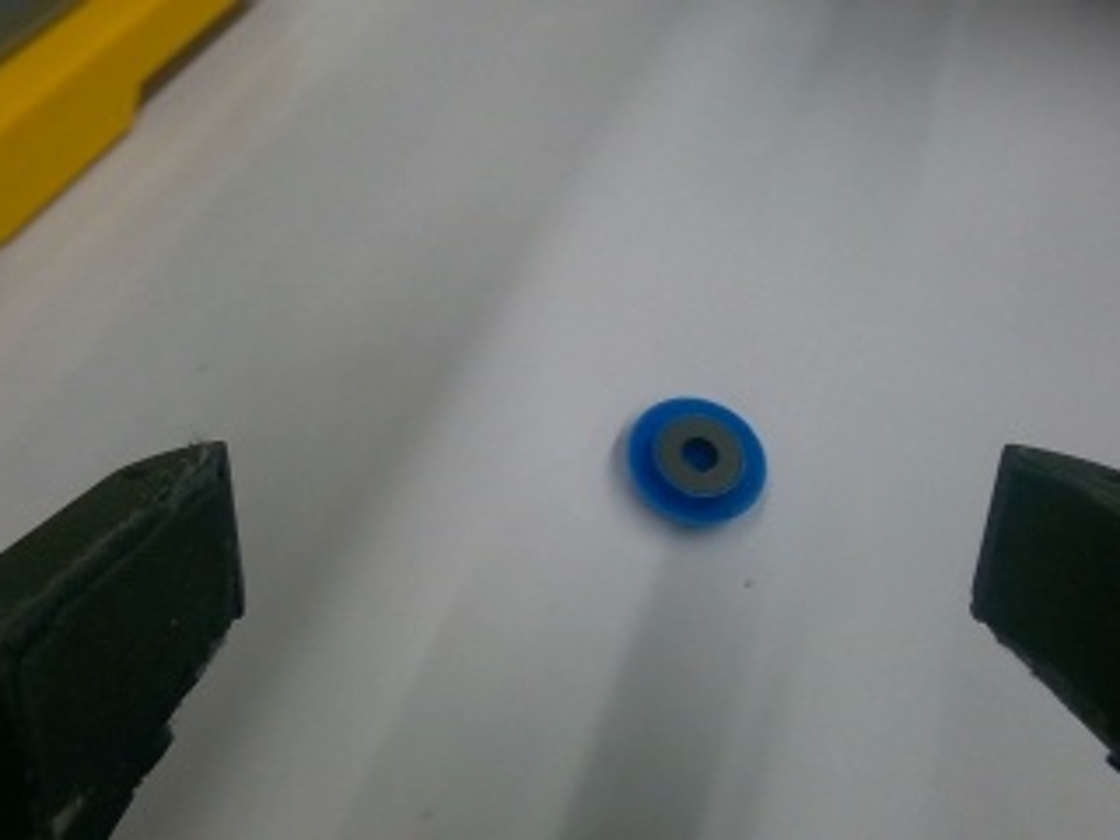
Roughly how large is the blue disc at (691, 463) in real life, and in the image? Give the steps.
Real size ≈ 2.9 cm
Edges: (628, 463), (764, 463)
Size in the image = 764 − 628 = 136 px
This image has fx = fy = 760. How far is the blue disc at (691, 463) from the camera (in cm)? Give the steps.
Depth = focal length × real size ÷ size in the image = 760 × 2.9 ÷ 136 = 16.2 cm
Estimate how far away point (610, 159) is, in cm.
21.3
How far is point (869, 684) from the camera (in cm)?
14.5
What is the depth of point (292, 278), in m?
0.185
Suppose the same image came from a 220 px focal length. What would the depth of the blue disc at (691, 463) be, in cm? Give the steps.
Depth = focal length × real size ÷ size in the image = 220 × 2.9 ÷ 136 = 4.7 cm
